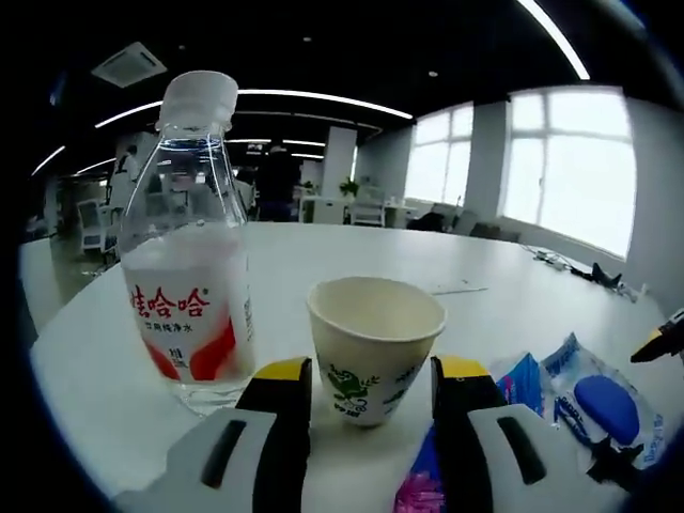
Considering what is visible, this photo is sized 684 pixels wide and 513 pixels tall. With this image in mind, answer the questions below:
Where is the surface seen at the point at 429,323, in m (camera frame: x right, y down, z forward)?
(0.037, 0.034, 0.123)

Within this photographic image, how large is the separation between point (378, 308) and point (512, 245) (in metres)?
1.28

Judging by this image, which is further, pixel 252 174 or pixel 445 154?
pixel 445 154

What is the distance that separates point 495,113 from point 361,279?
339.7 centimetres

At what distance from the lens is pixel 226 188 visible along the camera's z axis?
2.55 inches

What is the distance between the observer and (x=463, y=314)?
0.28 m

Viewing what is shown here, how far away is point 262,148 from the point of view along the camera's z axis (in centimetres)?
255.9

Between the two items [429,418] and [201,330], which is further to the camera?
[429,418]

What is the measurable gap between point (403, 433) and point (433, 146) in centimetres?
430.8

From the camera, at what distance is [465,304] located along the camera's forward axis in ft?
1.03

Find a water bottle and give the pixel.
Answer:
(189, 280)

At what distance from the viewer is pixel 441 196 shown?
11.408 ft

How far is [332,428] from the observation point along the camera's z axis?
0.373 feet

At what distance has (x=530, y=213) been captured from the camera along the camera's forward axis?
79.06 inches

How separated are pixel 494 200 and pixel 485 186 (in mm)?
257

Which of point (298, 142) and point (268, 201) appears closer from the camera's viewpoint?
point (268, 201)

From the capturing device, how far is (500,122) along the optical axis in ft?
7.02

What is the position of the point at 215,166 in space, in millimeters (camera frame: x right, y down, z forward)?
(-52, -34, 60)
